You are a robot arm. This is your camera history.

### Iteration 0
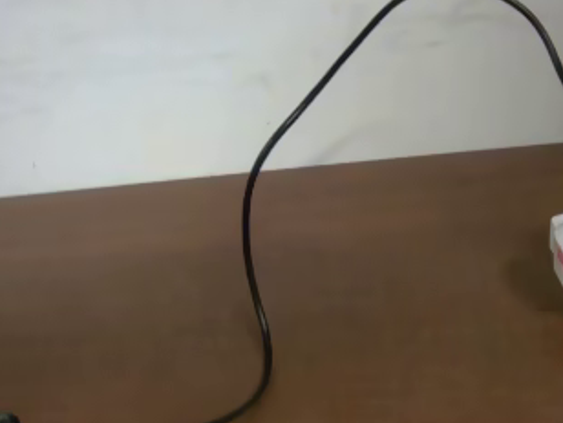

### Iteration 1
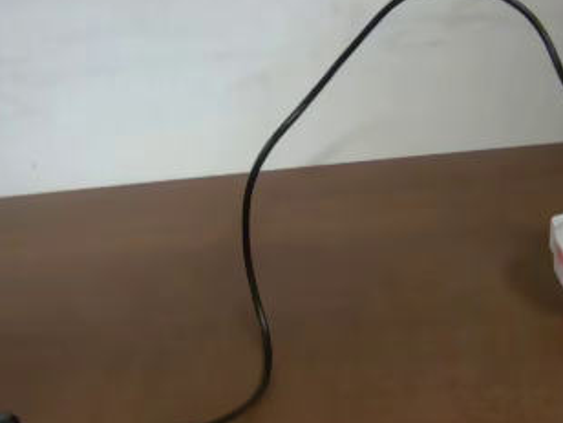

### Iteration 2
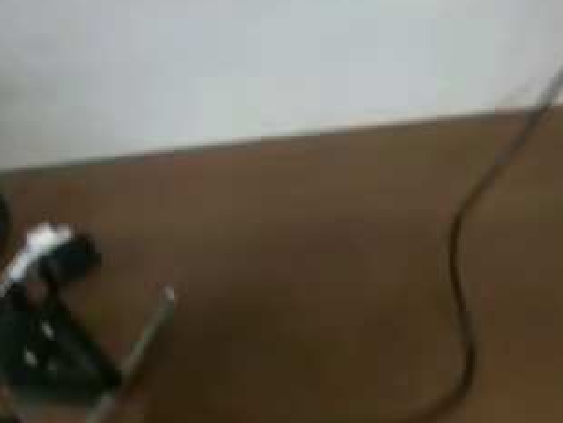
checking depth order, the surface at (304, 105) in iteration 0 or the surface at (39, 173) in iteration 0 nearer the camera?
surface at (304, 105) in iteration 0

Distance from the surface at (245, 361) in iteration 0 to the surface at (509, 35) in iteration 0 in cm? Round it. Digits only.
40

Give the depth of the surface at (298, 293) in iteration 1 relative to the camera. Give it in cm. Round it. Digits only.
42

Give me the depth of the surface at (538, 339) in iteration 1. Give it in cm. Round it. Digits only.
34

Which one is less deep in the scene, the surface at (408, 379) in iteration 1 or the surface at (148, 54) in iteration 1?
surface at (408, 379) in iteration 1

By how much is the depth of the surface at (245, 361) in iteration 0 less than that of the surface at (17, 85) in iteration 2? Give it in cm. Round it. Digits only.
42

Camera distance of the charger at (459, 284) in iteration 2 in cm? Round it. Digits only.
49

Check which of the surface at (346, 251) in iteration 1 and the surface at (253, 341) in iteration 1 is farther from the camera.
surface at (346, 251) in iteration 1

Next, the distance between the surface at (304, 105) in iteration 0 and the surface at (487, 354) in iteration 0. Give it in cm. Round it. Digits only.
32

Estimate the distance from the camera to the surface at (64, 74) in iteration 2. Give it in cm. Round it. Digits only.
75

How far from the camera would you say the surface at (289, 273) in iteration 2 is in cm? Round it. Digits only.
56

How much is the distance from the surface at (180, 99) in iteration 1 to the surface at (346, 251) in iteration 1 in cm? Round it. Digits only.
26

